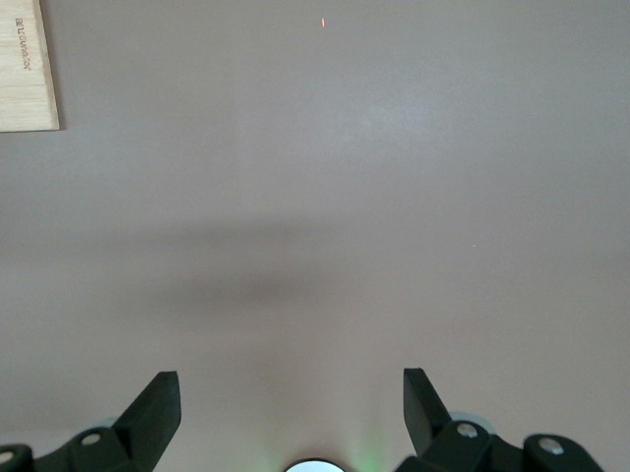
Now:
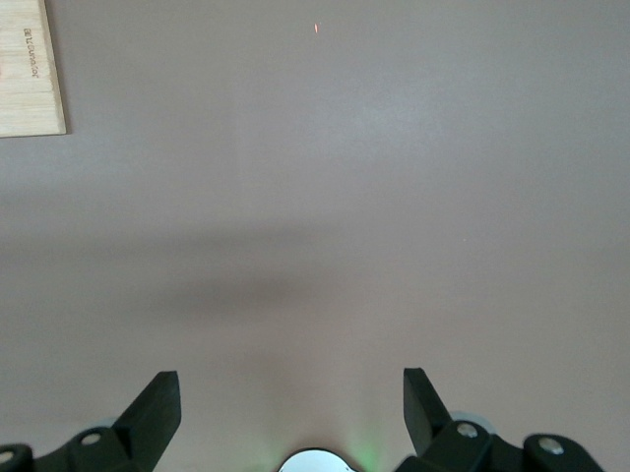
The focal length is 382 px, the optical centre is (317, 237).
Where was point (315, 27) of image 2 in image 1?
[322, 21]
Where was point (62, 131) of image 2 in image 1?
[55, 127]
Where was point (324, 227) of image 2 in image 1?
[328, 231]
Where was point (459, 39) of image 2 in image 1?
[472, 37]
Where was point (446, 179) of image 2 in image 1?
[456, 182]
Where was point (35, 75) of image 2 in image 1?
[27, 67]
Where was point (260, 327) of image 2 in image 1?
[260, 334]
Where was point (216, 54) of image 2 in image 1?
[217, 48]
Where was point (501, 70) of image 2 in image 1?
[516, 69]
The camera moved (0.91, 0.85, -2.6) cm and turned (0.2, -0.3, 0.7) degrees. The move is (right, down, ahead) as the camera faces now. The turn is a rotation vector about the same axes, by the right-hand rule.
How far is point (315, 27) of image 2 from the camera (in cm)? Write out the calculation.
Match in image 1: (322, 21)
Lens distortion: small
With the camera's turn undone = (322, 21) rotated by (-0.2, 0.3, -0.7) degrees = (321, 23)
Disparity in x = 321 - 315 = 6 px, too small to triangulate
Depth by eye ≈ 58.2 cm
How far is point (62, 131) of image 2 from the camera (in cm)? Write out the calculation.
Match in image 1: (55, 127)
Lens distortion: small
With the camera's turn undone = (55, 127) rotated by (-0.2, 0.3, -0.7) degrees = (57, 132)
Disparity in x = 57 - 62 = -5 px, too small to triangulate
Depth by eye ≈ 61.3 cm
